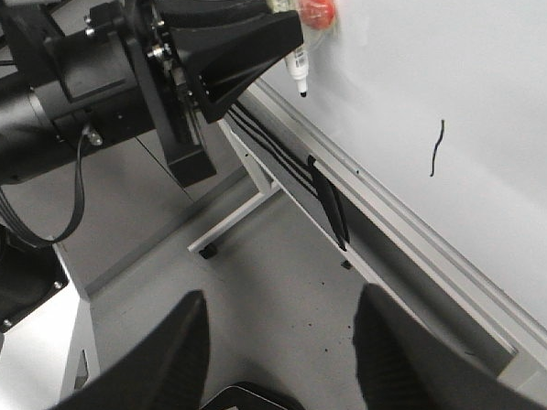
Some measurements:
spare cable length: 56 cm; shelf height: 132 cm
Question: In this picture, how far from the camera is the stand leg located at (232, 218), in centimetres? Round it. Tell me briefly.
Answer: The range from the camera to the stand leg located at (232, 218) is 138 cm.

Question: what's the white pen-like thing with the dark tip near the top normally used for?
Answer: writing or drawing

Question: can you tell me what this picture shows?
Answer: a tilted view of a white tabletop with a black robot gripper at the upper left, a marker near the table's edge, and a grey floor with table legs below.

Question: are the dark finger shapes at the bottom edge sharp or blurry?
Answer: they're blurry and out of focus.

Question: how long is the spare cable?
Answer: 56 cm

